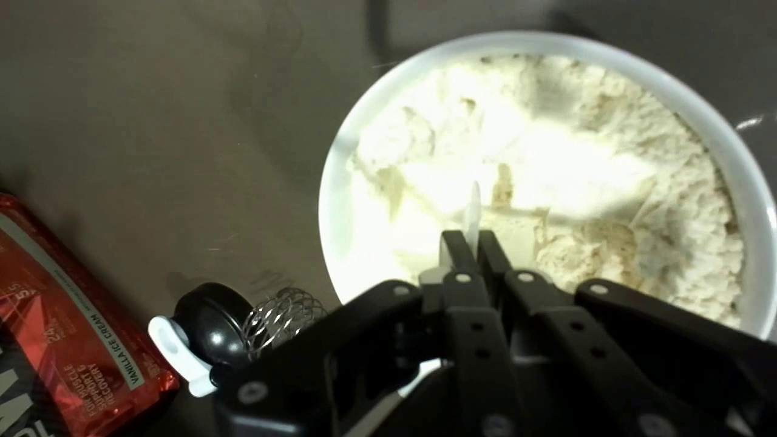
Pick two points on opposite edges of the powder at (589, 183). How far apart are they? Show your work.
True span ≈ 12.4 cm
Endpoints: (355, 151), (729, 203)
Span in pixels = √((729 − 355)² + (203 − 151)²) = 378 px
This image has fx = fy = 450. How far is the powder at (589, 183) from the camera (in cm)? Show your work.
Distance from the camera = focal length × true span ÷ span in pixels = 450 × 12.4 ÷ 378 = 14.8 cm
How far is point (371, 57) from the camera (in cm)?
23.4
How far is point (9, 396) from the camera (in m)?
0.36
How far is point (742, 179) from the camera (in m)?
0.13
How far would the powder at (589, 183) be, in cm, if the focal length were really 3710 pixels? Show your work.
Distance from the camera = focal length × true span ÷ span in pixels = 3710 × 12.4 ÷ 378 = 121.7 cm
